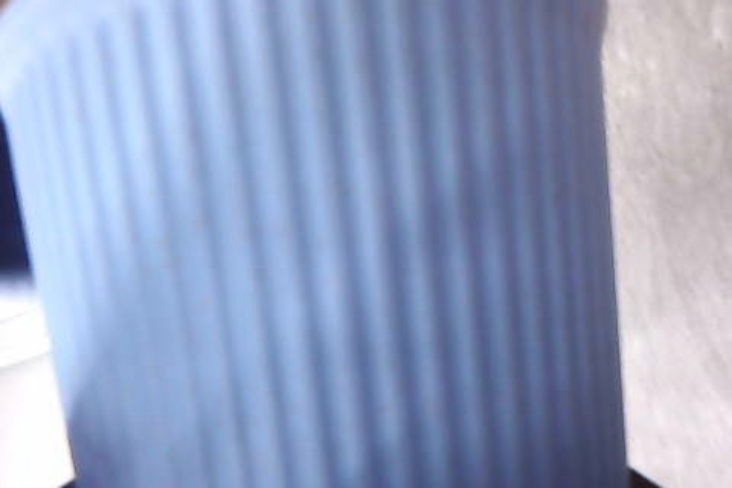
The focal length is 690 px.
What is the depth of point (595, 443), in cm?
7.3
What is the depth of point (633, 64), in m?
0.295
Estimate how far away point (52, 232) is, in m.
0.069
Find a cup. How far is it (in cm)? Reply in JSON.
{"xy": [308, 150], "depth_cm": 6.0}
